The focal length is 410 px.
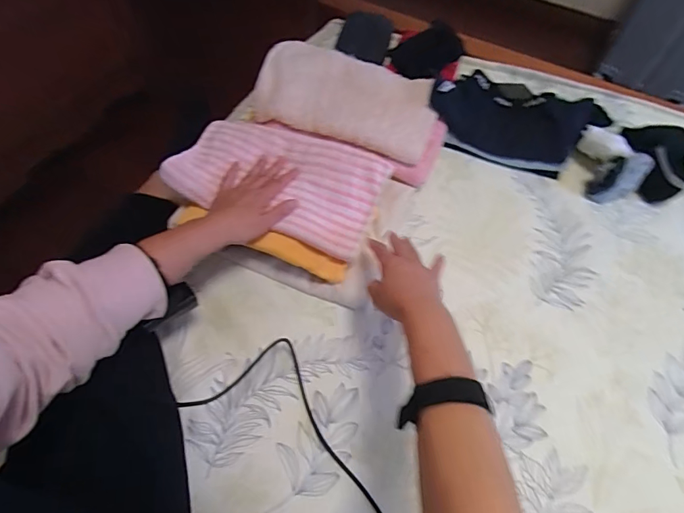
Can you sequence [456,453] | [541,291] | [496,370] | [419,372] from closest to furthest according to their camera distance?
[456,453]
[419,372]
[496,370]
[541,291]

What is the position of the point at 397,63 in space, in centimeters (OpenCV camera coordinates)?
(11.6, -40.4, 84.8)

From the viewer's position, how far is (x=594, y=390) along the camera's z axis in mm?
536

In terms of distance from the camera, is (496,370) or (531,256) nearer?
(496,370)

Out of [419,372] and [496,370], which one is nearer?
[419,372]

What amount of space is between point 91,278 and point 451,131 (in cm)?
60.1

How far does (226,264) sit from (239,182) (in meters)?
0.125

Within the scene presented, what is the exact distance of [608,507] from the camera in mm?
477

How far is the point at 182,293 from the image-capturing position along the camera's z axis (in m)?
0.493

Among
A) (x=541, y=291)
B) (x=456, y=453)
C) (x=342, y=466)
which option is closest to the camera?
(x=456, y=453)

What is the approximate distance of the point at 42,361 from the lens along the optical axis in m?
0.359

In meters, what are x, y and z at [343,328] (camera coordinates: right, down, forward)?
(0.002, 0.102, 0.576)

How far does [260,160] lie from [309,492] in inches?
18.19

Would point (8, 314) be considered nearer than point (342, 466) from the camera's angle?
Yes

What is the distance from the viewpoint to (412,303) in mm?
418

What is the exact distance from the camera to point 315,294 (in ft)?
1.950

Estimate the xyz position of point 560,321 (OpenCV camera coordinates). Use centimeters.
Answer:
(31.6, 9.4, 58.6)

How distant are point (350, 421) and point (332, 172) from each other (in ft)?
1.139

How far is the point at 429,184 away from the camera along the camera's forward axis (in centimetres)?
68.9

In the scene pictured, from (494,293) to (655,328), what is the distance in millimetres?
229

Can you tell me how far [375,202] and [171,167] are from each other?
1.000 feet

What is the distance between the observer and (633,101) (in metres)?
0.793

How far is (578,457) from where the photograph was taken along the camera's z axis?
1.641 ft
